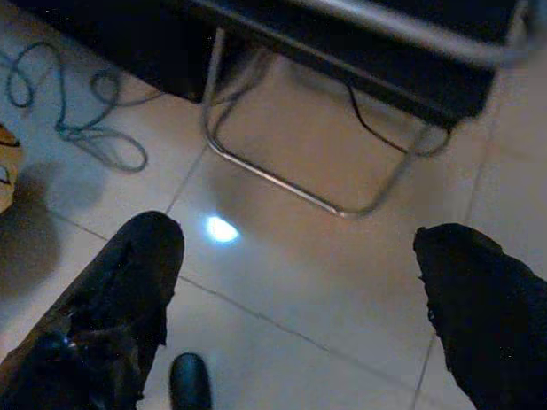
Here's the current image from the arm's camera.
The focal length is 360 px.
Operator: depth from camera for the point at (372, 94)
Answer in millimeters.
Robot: Roughly 385 millimeters.
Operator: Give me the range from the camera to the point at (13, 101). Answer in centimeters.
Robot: Roughly 82 centimeters.
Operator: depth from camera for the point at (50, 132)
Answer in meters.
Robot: Roughly 0.79 meters.
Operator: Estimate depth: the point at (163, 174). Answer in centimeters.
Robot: Roughly 75 centimeters.
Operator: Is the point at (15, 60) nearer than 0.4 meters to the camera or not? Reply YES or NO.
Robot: NO.
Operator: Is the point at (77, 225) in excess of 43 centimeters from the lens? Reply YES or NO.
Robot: YES.
